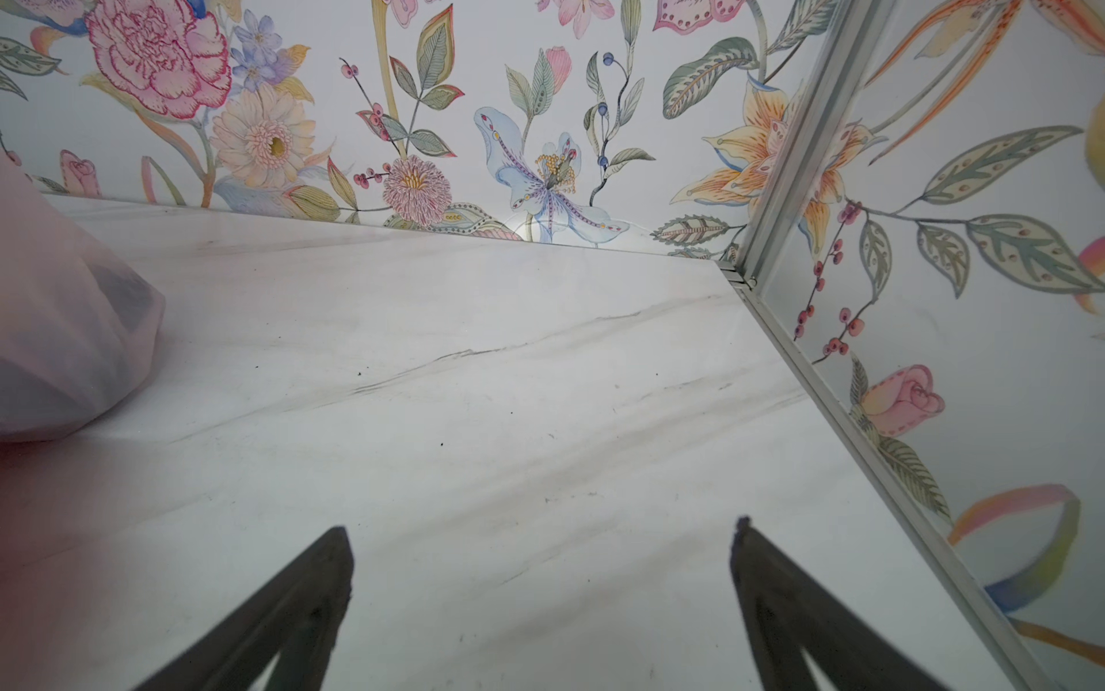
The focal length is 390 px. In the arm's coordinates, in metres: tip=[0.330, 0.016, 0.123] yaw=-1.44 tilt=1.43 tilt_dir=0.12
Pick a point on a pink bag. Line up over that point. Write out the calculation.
Pink bag: at (82, 310)
Spot straight below the gripper: below the image
Gap right in the image ≈ -0.251 m
Gap up in the image ≈ 0.136 m
Image right, in the arm's axes = (cos(yaw), sin(yaw)) = (cos(-1.44), sin(-1.44)) = (0.130, -0.991)
Image up, in the arm's axes = (-sin(yaw), cos(yaw)) = (0.991, 0.130)
Move = gap right × image right + gap up × image up = -0.251 × (0.130, -0.991) + 0.136 × (0.991, 0.130) = (0.102, 0.266) m
New position = tip + move = (0.330, 0.016) + (0.102, 0.266) = (0.432, 0.282) m
Length of the move = √(0.102² + 0.266²) = 0.285 m
Lined up before moving (within 0.02 m)? 0.285 ≥ 0.02, so no
